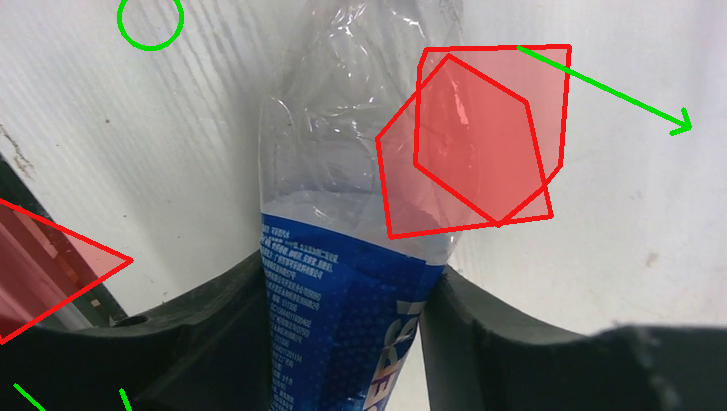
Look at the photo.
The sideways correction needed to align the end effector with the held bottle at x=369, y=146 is 0.008 m right.
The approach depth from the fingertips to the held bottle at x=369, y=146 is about 0.024 m.
